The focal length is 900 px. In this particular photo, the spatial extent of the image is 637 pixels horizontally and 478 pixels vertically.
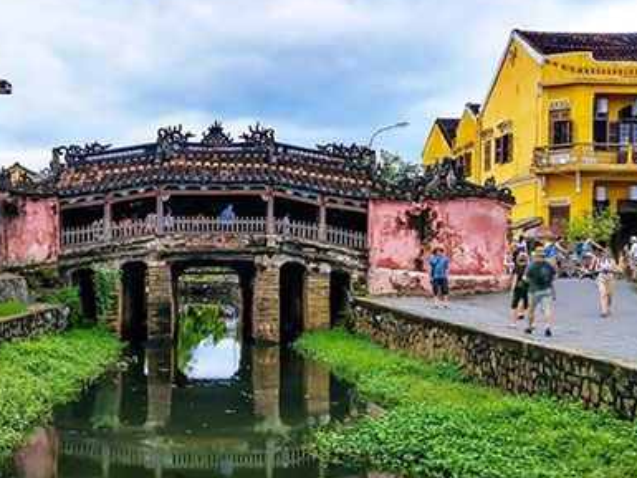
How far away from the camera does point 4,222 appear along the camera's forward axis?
82.3 feet

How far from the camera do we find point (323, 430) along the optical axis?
41.7ft

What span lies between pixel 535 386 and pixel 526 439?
2588mm

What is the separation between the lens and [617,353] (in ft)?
38.4

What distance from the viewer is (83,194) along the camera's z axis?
25.2 metres

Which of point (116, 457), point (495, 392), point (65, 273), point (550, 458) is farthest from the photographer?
point (65, 273)

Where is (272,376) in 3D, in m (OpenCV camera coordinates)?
(-1.00, 2.94, 19.25)

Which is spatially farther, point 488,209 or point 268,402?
point 488,209

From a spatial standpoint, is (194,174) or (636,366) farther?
(194,174)

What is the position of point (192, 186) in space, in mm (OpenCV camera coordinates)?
(-3540, -1489, 25236)

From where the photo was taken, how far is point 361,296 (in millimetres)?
25535

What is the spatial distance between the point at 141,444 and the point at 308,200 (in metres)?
14.7

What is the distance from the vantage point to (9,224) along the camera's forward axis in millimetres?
25105

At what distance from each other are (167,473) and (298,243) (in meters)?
15.4

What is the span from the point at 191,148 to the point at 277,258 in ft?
14.6

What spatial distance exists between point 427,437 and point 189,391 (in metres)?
7.78

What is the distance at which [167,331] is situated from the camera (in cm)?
2562

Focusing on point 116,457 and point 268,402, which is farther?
point 268,402

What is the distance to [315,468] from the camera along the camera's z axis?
10.6 metres

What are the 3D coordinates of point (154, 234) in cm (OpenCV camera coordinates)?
(-461, -14, 2515)

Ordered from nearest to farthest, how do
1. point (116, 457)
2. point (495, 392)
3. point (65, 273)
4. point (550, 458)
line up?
point (550, 458)
point (116, 457)
point (495, 392)
point (65, 273)

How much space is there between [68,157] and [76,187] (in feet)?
6.54

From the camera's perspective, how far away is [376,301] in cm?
2325
